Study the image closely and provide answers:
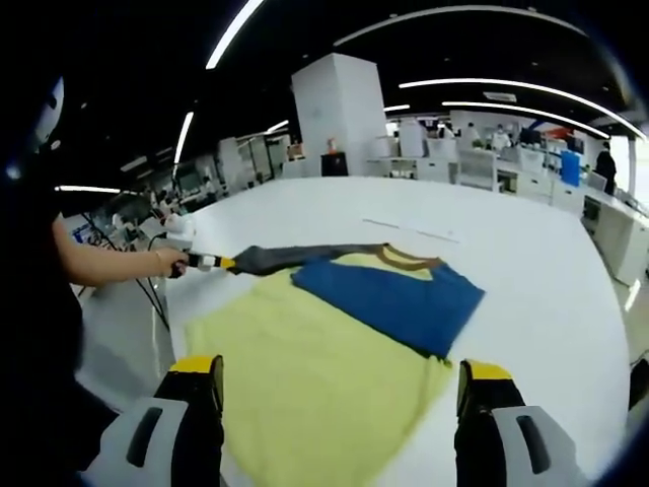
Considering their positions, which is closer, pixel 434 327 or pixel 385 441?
pixel 385 441

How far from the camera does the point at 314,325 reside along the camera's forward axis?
29.8cm

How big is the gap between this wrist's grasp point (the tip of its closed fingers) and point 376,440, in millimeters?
117

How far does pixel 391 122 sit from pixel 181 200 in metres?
5.584

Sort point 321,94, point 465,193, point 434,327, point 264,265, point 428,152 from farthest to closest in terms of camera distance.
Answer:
point 321,94
point 428,152
point 465,193
point 264,265
point 434,327

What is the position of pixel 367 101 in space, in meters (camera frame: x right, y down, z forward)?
(0.474, -2.431, 2.615)

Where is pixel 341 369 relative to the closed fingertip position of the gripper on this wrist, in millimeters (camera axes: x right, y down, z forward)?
(-6, 71, 100)

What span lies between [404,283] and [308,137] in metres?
3.402

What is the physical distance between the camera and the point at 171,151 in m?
3.641

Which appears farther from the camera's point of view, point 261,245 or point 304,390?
point 261,245

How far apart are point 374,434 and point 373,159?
2935mm

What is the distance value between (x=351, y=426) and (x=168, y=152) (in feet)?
19.955

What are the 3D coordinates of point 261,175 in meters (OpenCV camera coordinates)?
(-2.055, -2.342, 5.290)

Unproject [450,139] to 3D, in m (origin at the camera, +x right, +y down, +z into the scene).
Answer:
(1.312, -1.396, 1.936)

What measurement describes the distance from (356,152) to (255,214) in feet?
7.708

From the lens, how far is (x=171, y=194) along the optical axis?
3946mm

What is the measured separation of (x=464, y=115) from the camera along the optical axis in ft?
14.699

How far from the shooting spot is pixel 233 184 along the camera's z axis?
4.967 m

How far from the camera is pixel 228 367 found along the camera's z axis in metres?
0.244

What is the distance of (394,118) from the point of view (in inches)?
188.51

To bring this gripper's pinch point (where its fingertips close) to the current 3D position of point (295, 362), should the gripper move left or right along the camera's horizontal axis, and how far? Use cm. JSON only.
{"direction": "left", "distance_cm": 6.2}

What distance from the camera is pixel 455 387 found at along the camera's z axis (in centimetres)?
17.6

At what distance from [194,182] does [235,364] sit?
5.719 metres

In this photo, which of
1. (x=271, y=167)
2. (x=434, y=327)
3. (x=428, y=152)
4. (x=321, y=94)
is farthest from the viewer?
(x=271, y=167)

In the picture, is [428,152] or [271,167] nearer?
[428,152]

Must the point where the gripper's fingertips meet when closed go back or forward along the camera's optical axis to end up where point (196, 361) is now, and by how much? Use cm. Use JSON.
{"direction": "back", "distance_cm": 4.5}

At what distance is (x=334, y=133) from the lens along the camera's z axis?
2.699 meters
